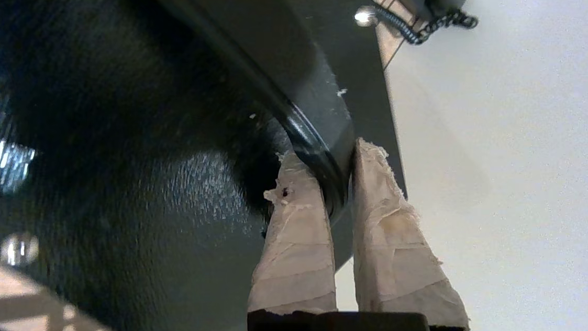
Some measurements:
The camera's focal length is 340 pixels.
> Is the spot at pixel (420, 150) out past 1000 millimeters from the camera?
no
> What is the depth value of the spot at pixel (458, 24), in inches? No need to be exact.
Somewhere near 18 inches.
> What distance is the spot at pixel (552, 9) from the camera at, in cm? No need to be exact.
Depth: 40 centimeters.
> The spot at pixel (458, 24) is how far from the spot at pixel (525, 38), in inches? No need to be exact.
roughly 3 inches
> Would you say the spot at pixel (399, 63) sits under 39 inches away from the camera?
yes
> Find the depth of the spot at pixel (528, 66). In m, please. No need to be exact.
The camera is 0.41 meters from the spot at pixel (528, 66).
